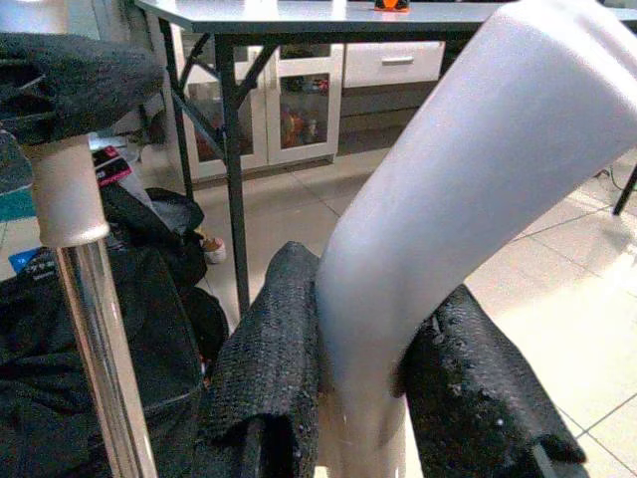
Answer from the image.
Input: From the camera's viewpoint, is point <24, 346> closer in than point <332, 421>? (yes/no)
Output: No.
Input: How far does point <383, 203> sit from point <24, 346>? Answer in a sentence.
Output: In the real scene, point <24, 346> and point <383, 203> are separated by 73.5 centimeters, point to point.
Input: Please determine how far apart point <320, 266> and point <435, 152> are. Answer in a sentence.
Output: Point <320, 266> and point <435, 152> are 2.8 centimeters apart.
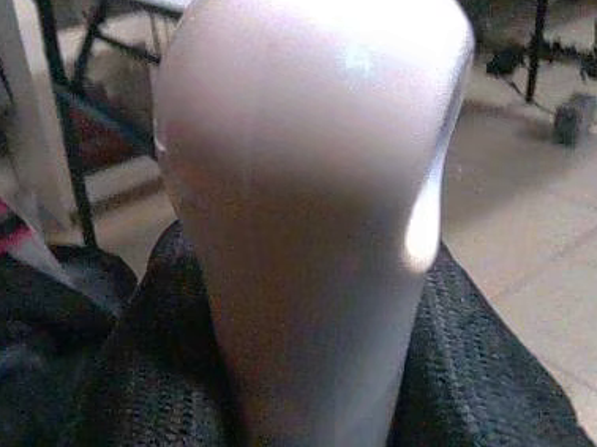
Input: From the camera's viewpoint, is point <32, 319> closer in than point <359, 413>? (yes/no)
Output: No.
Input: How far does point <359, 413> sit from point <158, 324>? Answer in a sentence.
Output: In the real scene, point <158, 324> and point <359, 413> are separated by 2.1 centimeters, point to point.
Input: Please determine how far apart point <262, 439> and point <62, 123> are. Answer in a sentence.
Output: Point <262, 439> and point <62, 123> are 109.0 centimeters apart.
